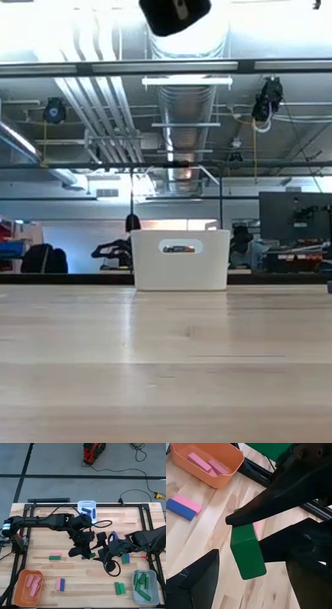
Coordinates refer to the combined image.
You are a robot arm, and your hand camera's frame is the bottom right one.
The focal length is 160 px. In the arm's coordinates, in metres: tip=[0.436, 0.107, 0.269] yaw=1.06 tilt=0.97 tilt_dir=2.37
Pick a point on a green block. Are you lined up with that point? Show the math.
Green block: at (248, 553)
Where the gripper would land if it went straight down: (198, 605)
Offset right in the picture ≈ -0.015 m, ignoring height (the point only appears right of the landing spot because of the viewpoint)
Offset up in the picture ≈ -0.008 m, ignoring height (the point only appears above the landing spot because of the viewpoint)
Picture right, in the arm's axes = (cos(yaw), sin(yaw)) = (cos(1.06), sin(1.06)) = (0.489, 0.872)
Picture up, in the arm's axes = (-sin(yaw), cos(yaw)) = (-0.872, 0.489)
Move = offset right × picture right + offset up × picture up = -0.015 × (0.489, 0.872) + (-0.008) × (-0.872, 0.489) = (0.000, -0.017) m
Goal = tip + move = (0.436, 0.107) + (0.000, -0.017) = (0.436, 0.090) m
Distance to move = √(0.000² + (-0.017)²) = 0.017 m
Lined up (within 0.02 m)? 0.017 < 0.02, so yes
